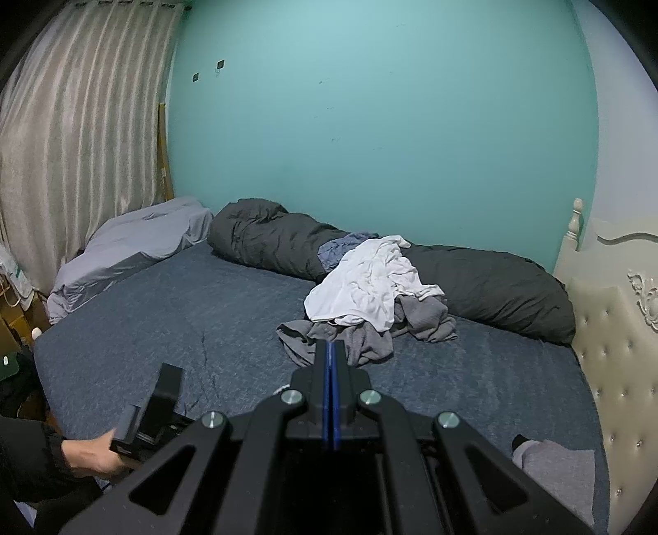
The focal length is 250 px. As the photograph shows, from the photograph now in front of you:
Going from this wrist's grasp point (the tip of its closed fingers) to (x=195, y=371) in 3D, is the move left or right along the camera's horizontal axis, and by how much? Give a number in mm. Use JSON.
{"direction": "left", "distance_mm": 366}

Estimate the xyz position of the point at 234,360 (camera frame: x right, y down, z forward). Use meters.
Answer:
(-0.265, 0.221, 0.653)

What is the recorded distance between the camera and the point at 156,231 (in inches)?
46.73

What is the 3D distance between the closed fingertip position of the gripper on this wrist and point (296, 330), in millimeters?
620

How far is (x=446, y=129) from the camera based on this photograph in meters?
0.91

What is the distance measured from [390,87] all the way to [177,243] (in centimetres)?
137.0

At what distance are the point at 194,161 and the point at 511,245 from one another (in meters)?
2.10

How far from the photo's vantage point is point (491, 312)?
0.79 metres

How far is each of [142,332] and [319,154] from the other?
115.3cm

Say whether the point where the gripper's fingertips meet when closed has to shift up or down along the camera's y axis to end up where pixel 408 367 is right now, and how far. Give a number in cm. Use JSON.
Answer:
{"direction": "down", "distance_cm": 21.2}

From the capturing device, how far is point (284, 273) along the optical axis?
1079 mm

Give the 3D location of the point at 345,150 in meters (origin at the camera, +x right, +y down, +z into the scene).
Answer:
(0.087, -0.667, 1.145)

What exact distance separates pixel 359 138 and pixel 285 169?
460 millimetres

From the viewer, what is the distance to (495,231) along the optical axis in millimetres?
1009

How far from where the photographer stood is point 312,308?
83.5 cm

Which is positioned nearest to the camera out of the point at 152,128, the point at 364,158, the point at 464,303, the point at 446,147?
the point at 464,303

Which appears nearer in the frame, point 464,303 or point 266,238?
point 464,303

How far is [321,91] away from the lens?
40.92 inches

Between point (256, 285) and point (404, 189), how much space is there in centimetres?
81.4

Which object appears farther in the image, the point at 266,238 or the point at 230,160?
the point at 230,160

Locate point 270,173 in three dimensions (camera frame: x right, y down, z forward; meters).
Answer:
(-0.337, -0.637, 1.352)

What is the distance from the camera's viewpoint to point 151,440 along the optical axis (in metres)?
0.16

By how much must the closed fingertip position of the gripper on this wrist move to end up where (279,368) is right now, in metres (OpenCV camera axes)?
(-0.133, 0.198, 0.518)

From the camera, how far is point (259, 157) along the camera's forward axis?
133.6 cm

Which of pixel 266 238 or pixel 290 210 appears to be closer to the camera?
pixel 266 238

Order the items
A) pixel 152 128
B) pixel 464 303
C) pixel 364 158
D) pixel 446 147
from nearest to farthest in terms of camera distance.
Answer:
pixel 464 303, pixel 446 147, pixel 364 158, pixel 152 128

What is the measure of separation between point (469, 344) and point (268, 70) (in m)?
1.71
